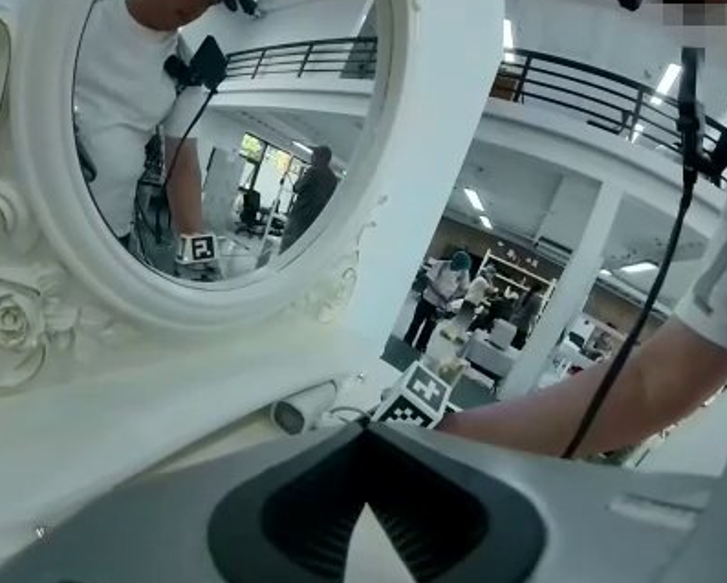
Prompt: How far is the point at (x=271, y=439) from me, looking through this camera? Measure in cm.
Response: about 39.4 cm

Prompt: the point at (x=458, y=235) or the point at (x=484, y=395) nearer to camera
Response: the point at (x=484, y=395)

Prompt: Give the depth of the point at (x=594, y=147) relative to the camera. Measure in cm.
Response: about 212.0 cm

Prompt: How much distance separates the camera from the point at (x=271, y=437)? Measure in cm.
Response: about 39.8 cm

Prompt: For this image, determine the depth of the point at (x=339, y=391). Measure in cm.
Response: about 52.5 cm

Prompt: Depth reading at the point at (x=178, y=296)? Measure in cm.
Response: about 29.4 cm

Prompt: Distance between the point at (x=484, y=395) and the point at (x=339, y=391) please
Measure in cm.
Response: about 294.7 cm

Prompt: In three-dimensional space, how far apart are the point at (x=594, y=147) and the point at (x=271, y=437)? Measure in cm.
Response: about 342.4 cm

